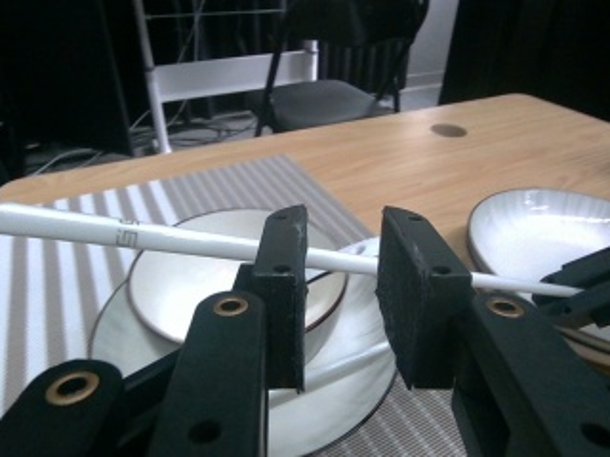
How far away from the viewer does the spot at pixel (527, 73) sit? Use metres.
1.541 m
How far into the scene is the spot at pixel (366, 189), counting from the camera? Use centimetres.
44.3 cm
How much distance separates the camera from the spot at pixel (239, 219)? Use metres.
0.267 m
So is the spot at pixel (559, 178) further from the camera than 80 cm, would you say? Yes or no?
no
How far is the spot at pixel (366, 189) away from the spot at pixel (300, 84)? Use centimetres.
102.4 cm
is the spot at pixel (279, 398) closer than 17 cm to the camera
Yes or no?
no
